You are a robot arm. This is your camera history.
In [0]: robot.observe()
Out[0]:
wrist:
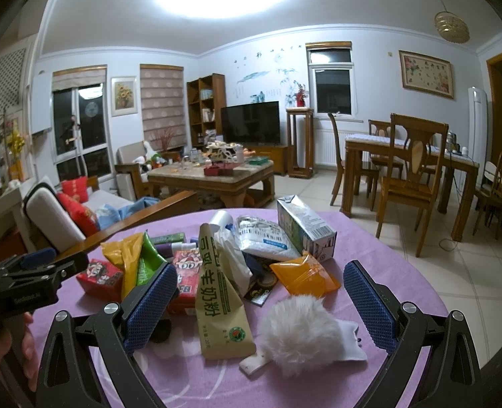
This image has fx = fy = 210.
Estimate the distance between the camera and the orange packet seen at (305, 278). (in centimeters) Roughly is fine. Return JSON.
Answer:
{"value_cm": 21}
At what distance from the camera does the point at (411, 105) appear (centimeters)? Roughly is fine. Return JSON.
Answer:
{"value_cm": 247}
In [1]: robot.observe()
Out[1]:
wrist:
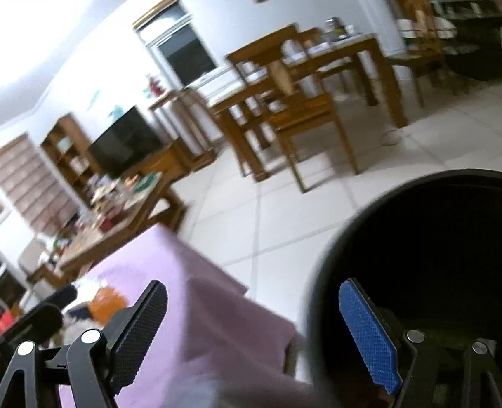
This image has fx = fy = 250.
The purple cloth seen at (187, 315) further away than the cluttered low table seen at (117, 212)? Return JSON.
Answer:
{"value": false}
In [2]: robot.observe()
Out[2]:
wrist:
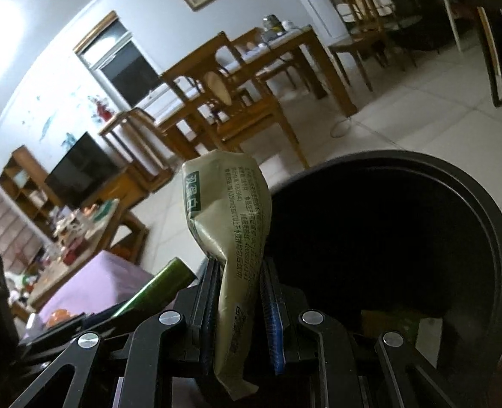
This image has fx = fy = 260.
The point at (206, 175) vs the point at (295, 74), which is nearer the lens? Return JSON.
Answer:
{"value": "point at (206, 175)"}
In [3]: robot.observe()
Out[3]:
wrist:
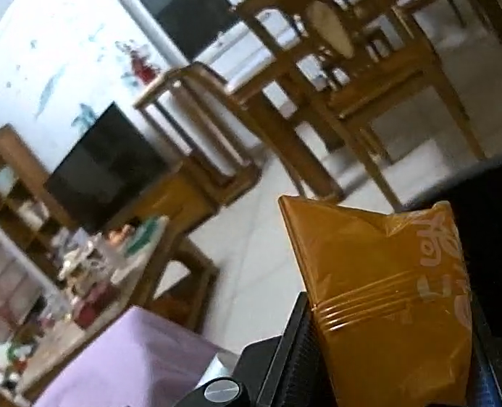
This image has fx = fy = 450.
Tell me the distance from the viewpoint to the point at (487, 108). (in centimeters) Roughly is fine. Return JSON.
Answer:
{"value_cm": 198}
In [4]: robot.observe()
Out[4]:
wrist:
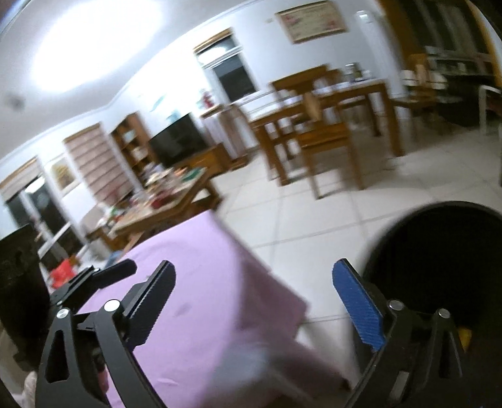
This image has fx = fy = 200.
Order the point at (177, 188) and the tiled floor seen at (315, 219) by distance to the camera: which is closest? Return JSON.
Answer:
{"value": "tiled floor seen at (315, 219)"}
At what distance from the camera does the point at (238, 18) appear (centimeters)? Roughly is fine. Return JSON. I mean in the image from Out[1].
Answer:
{"value_cm": 301}
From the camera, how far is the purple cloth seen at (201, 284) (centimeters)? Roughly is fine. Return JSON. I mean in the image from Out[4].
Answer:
{"value_cm": 30}
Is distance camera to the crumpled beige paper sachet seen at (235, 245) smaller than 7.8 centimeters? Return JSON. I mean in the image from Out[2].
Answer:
{"value": false}
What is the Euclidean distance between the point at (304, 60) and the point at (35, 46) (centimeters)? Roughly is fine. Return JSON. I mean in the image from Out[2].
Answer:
{"value_cm": 409}
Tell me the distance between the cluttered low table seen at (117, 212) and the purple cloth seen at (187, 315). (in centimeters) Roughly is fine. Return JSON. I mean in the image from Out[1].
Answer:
{"value_cm": 214}
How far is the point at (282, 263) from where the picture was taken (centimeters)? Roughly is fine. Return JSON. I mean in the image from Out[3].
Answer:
{"value_cm": 234}
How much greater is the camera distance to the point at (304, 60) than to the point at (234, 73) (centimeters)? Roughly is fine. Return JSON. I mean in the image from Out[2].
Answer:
{"value_cm": 93}
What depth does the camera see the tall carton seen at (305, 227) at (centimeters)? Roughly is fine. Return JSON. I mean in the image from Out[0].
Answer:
{"value_cm": 26}
